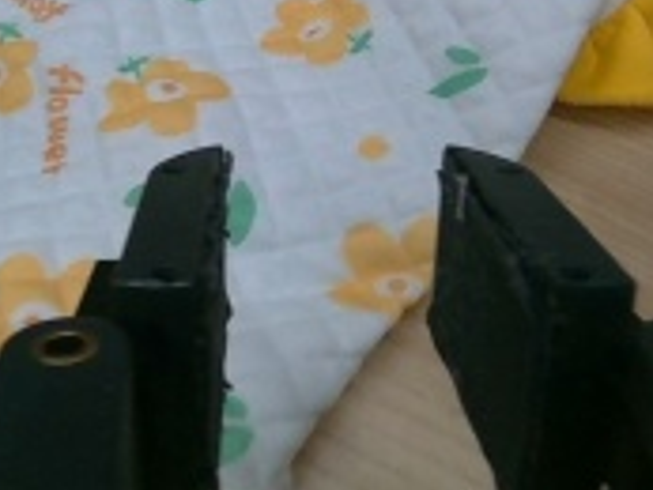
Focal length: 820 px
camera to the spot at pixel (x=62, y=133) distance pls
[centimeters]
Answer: 18.2 cm
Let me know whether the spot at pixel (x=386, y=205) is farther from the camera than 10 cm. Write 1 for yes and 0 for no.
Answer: 1
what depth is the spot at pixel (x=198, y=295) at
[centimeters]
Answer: 7.3 cm
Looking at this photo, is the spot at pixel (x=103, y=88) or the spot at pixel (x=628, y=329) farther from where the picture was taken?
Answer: the spot at pixel (x=103, y=88)
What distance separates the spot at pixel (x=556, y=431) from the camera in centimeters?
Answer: 7.9 cm
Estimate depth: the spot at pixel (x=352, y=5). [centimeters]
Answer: 20.5 cm
